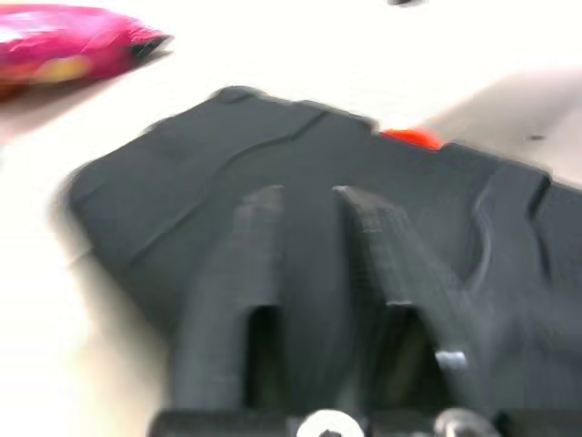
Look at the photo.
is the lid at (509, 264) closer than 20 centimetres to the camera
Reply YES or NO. YES.
